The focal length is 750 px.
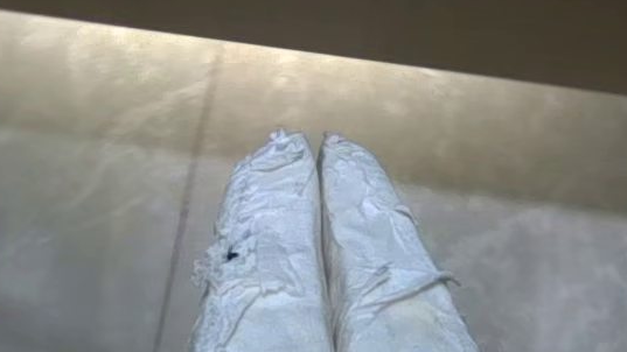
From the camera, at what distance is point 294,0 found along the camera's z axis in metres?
0.687

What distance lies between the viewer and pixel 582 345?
90.6 cm

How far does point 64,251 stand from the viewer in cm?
93.4

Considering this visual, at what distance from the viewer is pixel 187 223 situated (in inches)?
37.25

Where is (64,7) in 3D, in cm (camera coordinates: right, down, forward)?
(-25.8, -17.4, 76.6)

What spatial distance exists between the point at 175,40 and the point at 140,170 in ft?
0.613

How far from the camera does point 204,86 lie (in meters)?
0.998

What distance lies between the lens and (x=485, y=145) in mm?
977

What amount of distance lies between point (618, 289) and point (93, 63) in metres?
0.722

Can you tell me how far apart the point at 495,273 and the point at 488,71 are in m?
0.280

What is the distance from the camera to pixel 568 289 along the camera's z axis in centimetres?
92.5

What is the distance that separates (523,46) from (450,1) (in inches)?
3.81

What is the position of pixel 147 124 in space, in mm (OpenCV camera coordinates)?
(-220, -68, 983)

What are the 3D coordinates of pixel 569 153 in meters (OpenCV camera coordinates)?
(0.315, -0.028, 0.974)

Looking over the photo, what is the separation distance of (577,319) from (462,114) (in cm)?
28.6

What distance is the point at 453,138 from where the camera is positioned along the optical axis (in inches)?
38.57

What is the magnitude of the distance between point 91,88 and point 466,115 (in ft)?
1.615

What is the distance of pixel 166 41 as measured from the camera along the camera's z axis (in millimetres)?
1014

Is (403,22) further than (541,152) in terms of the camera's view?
No
